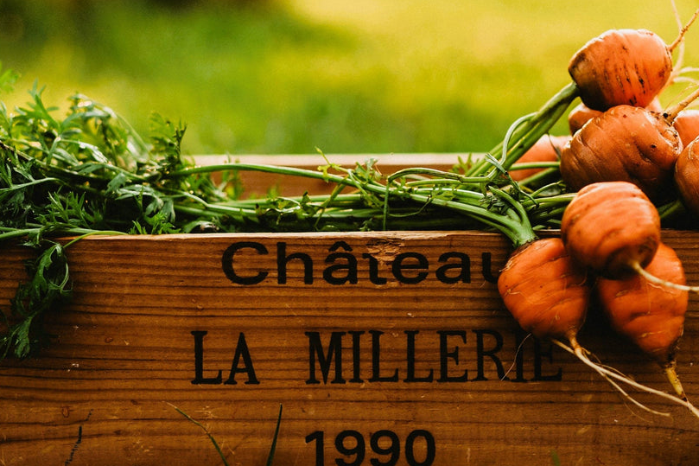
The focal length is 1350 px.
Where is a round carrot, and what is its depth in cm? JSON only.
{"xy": [651, 309], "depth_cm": 50.9}
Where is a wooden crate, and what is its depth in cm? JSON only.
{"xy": [343, 416], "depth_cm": 54.8}
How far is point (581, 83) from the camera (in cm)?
55.1
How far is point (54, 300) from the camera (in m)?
0.533
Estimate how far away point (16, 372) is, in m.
0.542
